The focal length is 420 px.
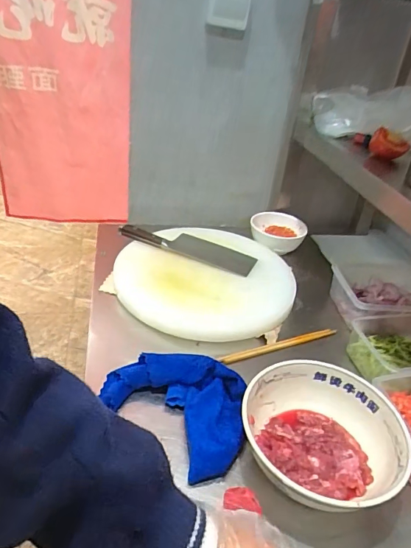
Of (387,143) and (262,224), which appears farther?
(262,224)

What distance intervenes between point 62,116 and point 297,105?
59.1 centimetres

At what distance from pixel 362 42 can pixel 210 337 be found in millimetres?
774

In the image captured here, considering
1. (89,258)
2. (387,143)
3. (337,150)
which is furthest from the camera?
(89,258)

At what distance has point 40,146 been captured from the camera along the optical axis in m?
1.120

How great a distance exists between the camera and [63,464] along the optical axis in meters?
0.294

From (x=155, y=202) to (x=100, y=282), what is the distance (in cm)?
34.0

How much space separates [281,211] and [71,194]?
58.8cm

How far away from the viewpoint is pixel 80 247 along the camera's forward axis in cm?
265.0

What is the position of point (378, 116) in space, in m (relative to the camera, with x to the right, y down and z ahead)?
(0.332, -0.303, 0.800)

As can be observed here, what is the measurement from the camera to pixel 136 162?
3.543ft

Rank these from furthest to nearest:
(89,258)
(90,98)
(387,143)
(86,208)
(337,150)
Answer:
(89,258) → (86,208) → (90,98) → (337,150) → (387,143)

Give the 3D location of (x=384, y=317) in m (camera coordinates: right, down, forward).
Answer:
(0.324, 0.078, 0.755)

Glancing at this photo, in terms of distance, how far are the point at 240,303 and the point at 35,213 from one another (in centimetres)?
72.8

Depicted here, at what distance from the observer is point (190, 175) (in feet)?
3.542

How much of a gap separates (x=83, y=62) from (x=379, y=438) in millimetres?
982

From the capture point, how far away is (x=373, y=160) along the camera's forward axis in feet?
2.447

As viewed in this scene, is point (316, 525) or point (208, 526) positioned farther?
point (316, 525)

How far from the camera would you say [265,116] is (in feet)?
3.138

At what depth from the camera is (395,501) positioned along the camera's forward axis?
539 millimetres

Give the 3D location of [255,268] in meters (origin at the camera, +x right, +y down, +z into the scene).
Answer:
(0.109, -0.012, 0.900)

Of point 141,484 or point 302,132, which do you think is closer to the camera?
point 141,484

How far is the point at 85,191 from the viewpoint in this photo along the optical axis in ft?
3.846
